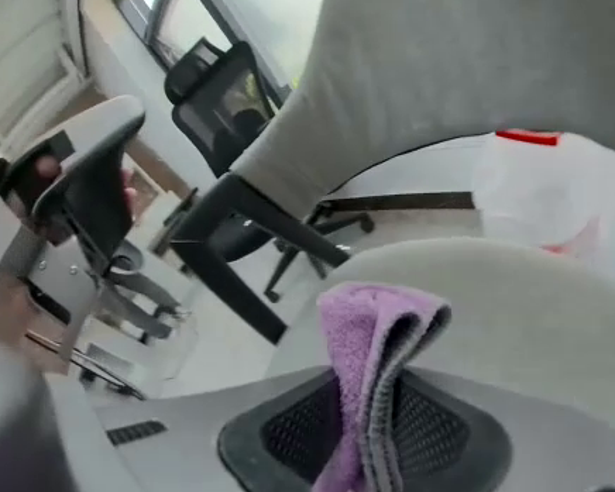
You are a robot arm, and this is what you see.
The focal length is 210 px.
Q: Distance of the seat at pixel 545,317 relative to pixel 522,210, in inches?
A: 10
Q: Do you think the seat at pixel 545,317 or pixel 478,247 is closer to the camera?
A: seat at pixel 545,317
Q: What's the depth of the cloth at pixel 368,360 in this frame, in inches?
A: 3
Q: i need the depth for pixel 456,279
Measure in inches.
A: 7
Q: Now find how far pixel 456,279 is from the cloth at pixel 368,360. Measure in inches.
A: 7
